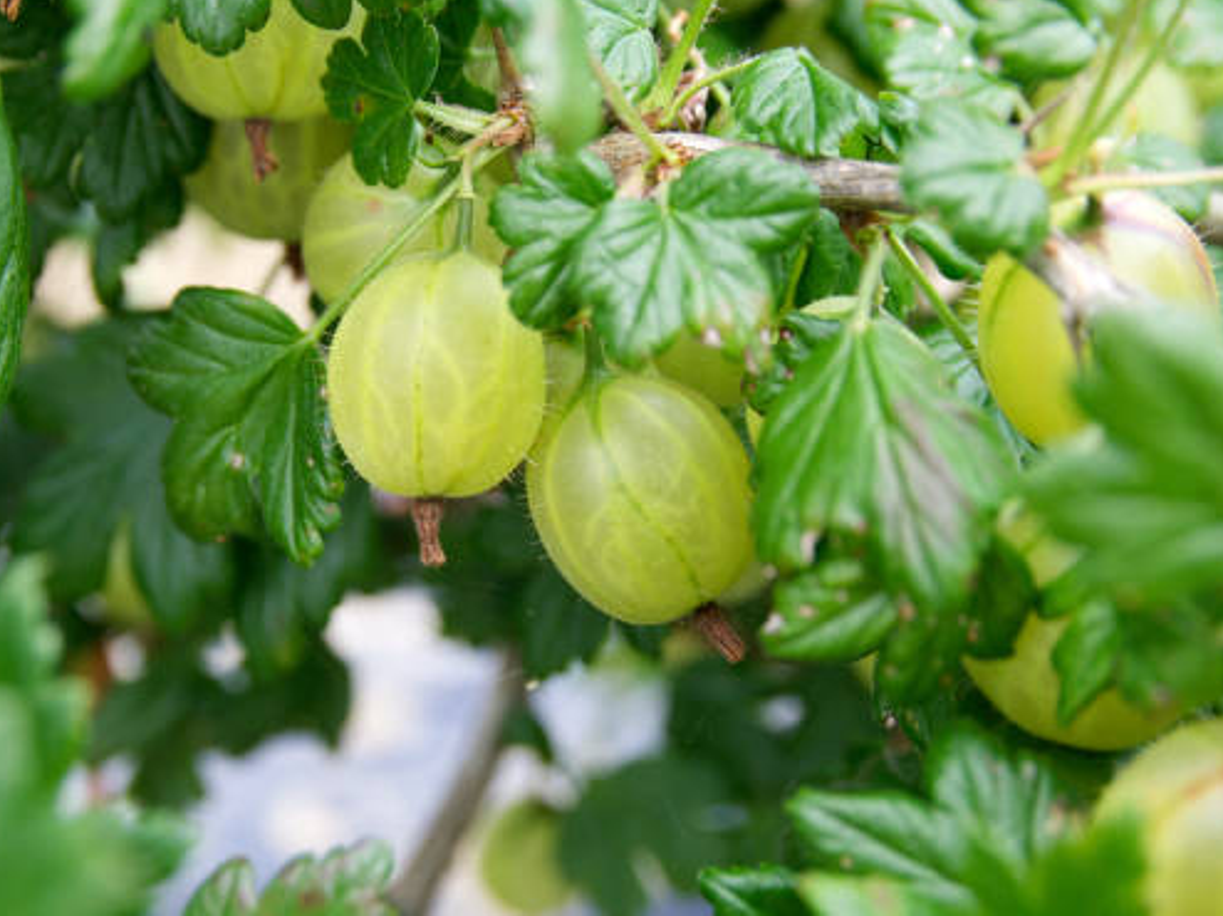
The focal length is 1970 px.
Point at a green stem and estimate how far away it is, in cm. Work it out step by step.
Position in the image: (389, 253)
Endpoints: (303, 345), (491, 149)
Apparent span = √((491 - 303)² + (345 - 149)²) = 272 px
True span ≈ 2.4 cm
Depth = focal length · true span / apparent span = 1970 · 2.4 / 272 = 17.4 cm
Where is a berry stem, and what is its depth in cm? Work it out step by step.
Position in the image: (932, 295)
Endpoints: (887, 229), (976, 365)
Apparent span = √((976 - 887)² + (365 - 229)²) = 163 px
True span ≈ 1.4 cm
Depth = focal length · true span / apparent span = 1970 · 1.4 / 163 = 16.9 cm
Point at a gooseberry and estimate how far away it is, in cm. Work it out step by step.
Position in the image: (1038, 310)
Endpoints: (991, 389), (1179, 216)
Apparent span = √((1179 - 991)² + (389 - 216)²) = 255 px
True span ≈ 2.1 cm
Depth = focal length · true span / apparent span = 1970 · 2.1 / 255 = 16.2 cm
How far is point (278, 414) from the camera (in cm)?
18.8
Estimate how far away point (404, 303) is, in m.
0.170
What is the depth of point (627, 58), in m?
0.179
